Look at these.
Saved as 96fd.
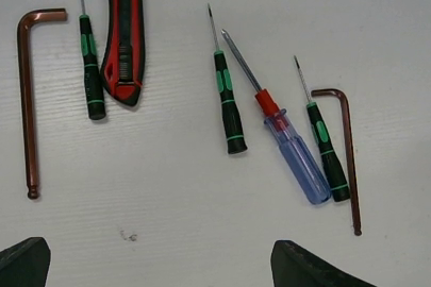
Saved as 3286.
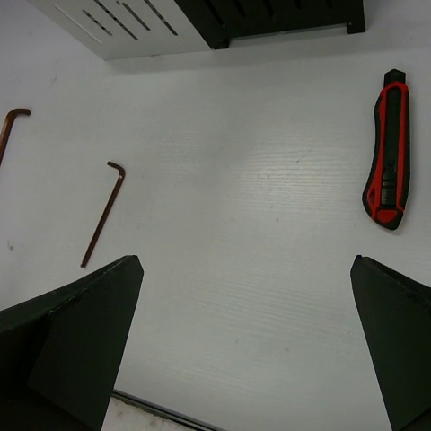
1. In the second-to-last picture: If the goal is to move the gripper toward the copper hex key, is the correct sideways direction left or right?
left
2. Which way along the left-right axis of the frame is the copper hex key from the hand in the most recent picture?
left
